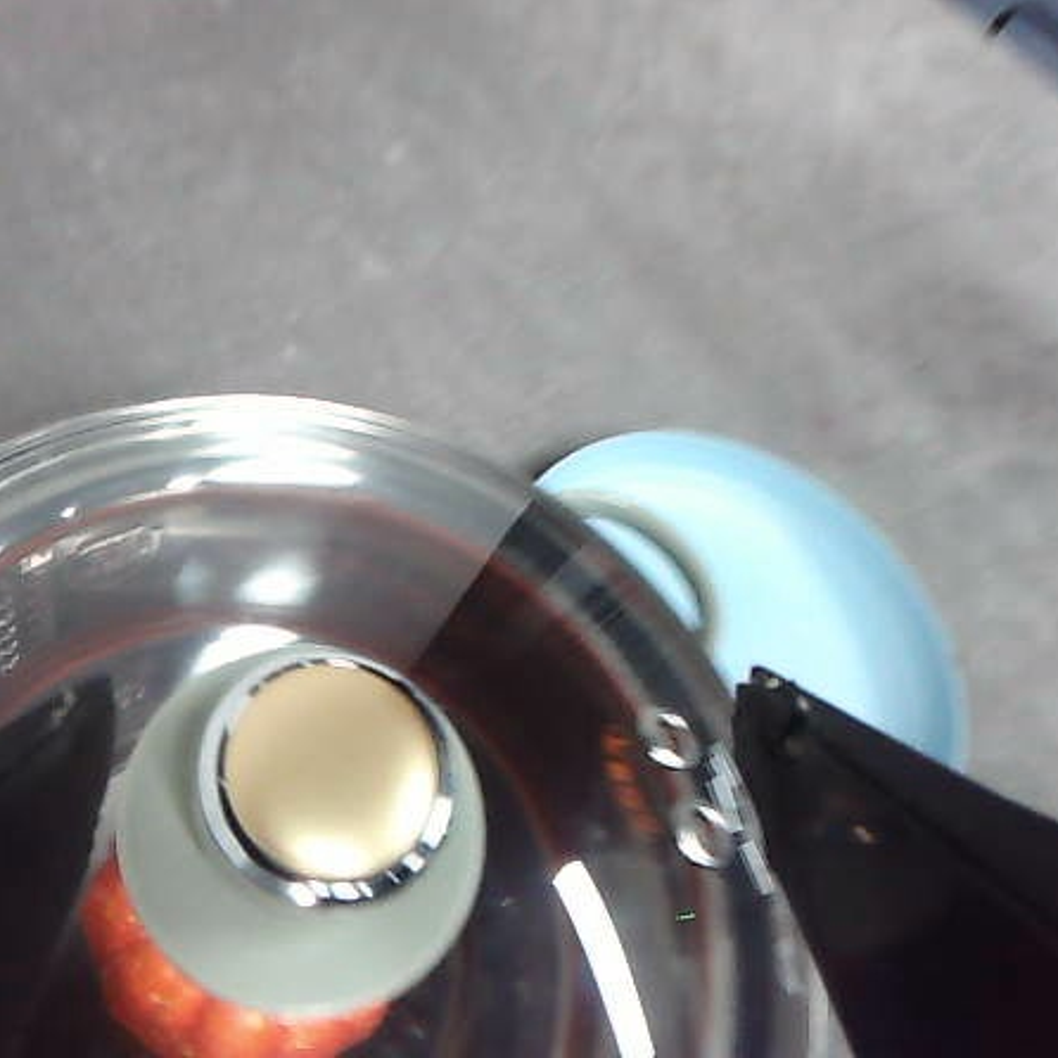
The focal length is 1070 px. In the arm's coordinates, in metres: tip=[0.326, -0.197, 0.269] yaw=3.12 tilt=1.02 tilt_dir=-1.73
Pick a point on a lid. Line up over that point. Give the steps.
Lid: pixel (423, 798)
Where the gripper would land: (347, 866)
Error right in the image ~ 0.013 m
Error up in the image ~ 0.012 m
Image right, in the arm's axes = (cos(yaw), sin(yaw)) = (cos(3.12), sin(3.12)) = (-1.000, 0.022)
Image up, in the arm's axes = (-sin(yaw), cos(yaw)) = (-0.022, -1.000)
Move = error right * image right + error up * image up = 0.013 * (-1.000, 0.022) + 0.012 * (-0.022, -1.000) = (-0.013, -0.012) m
Target = tip + move = (0.326, -0.197) + (-0.013, -0.012) = (0.313, -0.209) m
Length of the move = sqrt((-0.013)**2 + (-0.012)**2) = 0.018 m
Lined up already (within 0.02 m)? 0.018 < 0.02, so yes
